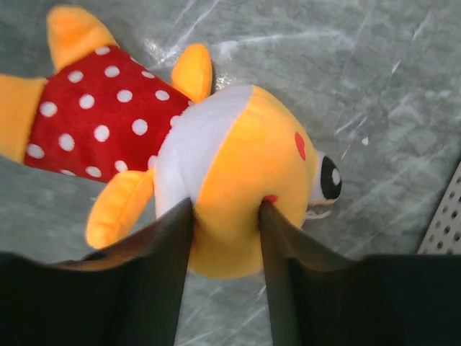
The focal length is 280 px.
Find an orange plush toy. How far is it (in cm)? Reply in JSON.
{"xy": [104, 122], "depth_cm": 14.6}
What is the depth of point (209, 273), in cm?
14.4
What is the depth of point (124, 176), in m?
0.14
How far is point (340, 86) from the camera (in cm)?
20.2
